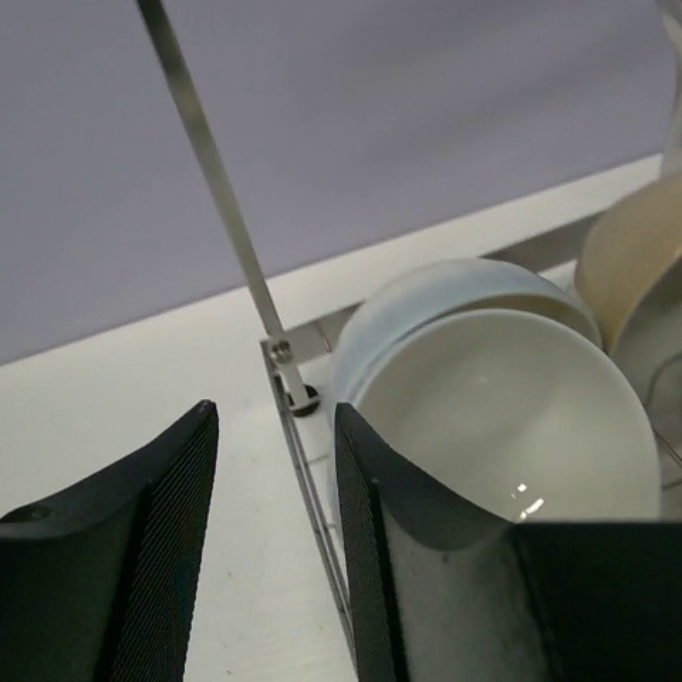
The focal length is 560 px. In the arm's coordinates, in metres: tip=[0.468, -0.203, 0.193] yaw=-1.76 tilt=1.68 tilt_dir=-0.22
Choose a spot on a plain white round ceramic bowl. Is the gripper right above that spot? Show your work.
Plain white round ceramic bowl: pixel (471, 387)
Going straight down, the gripper lands at: (375, 635)
Offset right in the image: about 0.060 m
Offset up in the image: about 0.050 m
Image right, in the arm's axes = (cos(yaw), sin(yaw)) = (cos(-1.76), sin(-1.76)) = (-0.188, -0.982)
Image up, in the arm's axes = (-sin(yaw), cos(yaw)) = (0.982, -0.188)
Move = offset right * image right + offset up * image up = 0.060 * (-0.188, -0.982) + 0.050 * (0.982, -0.188) = (0.038, -0.068) m
Goal = tip + move = (0.468, -0.203) + (0.038, -0.068) = (0.506, -0.271) m
Length of the move = sqrt(0.038^2 + (-0.068)^2) = 0.078 m
Lined up (within 0.02 m)? 0.078 >= 0.02, so no
